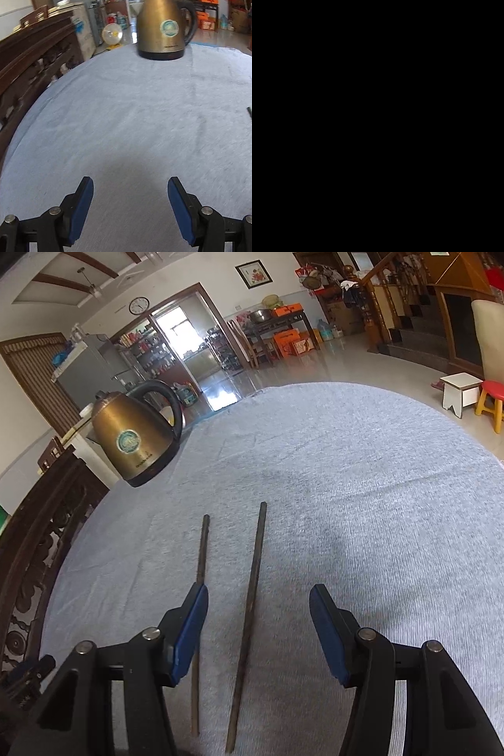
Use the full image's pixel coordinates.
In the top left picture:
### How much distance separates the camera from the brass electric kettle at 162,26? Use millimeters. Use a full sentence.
The depth of the brass electric kettle at 162,26 is 370 mm.

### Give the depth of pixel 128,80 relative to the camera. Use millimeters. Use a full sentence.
The camera sees pixel 128,80 at a depth of 378 mm.

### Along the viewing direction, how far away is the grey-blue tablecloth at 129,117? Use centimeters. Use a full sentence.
The camera is separated from the grey-blue tablecloth at 129,117 by 28.5 cm.

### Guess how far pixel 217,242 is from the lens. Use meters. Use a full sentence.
Seen from the camera, pixel 217,242 lies at a depth of 0.047 m.

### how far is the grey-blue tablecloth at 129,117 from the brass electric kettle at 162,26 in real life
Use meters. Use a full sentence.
As the crow flies, the brass electric kettle at 162,26 to the grey-blue tablecloth at 129,117 is 0.289 m.

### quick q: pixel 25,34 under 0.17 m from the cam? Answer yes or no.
no

